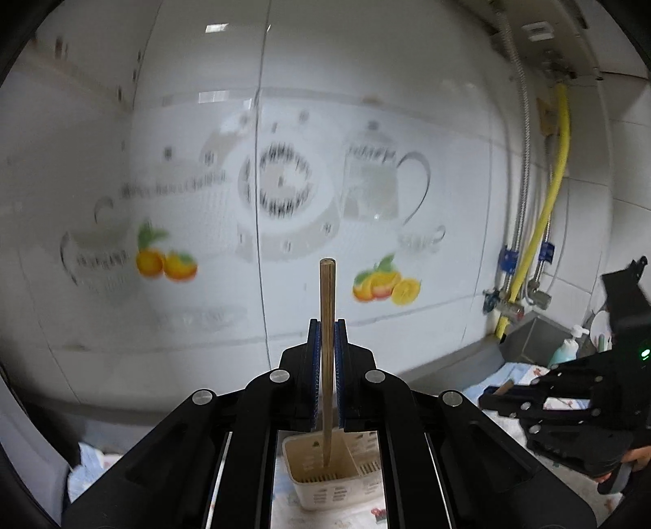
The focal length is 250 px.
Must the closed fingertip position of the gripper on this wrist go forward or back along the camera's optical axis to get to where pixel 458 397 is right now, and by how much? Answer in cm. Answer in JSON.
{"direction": "back", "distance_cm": 6.6}

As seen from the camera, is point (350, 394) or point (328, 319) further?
point (328, 319)

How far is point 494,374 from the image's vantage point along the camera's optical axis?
46.1 cm

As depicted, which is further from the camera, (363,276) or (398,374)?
(398,374)

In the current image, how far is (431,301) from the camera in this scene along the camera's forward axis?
33.3 centimetres

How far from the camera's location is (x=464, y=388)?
42.3 cm

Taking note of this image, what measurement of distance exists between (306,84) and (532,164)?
0.449 meters

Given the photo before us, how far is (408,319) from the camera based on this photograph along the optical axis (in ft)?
1.071

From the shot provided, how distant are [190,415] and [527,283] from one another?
57.9 cm

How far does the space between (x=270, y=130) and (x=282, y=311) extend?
18.1 cm

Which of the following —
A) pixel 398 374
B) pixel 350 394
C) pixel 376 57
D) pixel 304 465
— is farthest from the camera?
pixel 398 374

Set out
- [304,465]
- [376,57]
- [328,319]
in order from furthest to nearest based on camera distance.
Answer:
[304,465], [376,57], [328,319]

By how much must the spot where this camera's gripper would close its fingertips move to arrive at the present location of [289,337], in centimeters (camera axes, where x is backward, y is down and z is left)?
(-14.1, 4.8, 4.3)

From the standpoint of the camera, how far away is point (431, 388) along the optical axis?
1.218 feet

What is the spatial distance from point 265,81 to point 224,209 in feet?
0.417

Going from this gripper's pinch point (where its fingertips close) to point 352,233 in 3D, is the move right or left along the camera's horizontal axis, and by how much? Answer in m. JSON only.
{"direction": "right", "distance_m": 0.025}

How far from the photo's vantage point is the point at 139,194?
0.174m

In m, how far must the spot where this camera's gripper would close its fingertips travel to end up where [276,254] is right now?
0.127

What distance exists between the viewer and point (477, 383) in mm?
441

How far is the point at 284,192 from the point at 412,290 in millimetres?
201

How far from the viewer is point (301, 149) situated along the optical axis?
216 mm

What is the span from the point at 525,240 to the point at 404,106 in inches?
14.14

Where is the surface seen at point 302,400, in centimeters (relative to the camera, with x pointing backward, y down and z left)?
(-7.3, 4.5, 0.9)

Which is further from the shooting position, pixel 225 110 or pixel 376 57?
pixel 376 57

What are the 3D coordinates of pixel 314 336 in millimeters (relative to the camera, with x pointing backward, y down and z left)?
(-108, 32, 6)

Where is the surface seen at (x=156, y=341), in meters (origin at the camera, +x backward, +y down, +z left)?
(-0.217, 0.085, 0.188)

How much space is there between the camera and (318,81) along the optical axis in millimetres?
198
